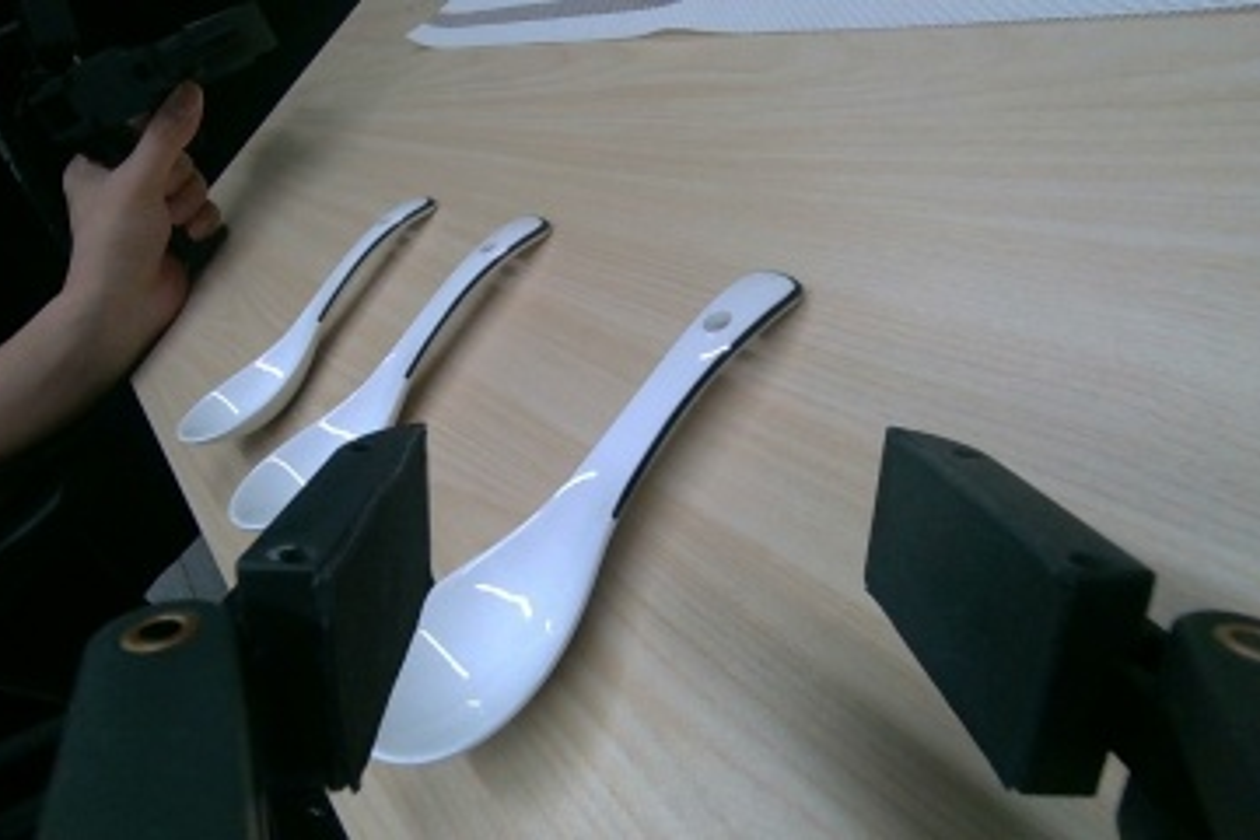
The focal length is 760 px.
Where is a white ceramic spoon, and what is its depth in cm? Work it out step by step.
Location: (372, 393)
Edge pixels: (240, 527), (545, 223)
Apparent size = √((545 − 240)² + (527 − 223)²) = 431 px
Real size ≈ 13.3 cm
Depth = focal length × real size / apparent size = 760 × 13.3 / 431 = 23.5 cm
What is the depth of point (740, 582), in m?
0.15
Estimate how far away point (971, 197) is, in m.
0.16
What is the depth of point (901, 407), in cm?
14.5
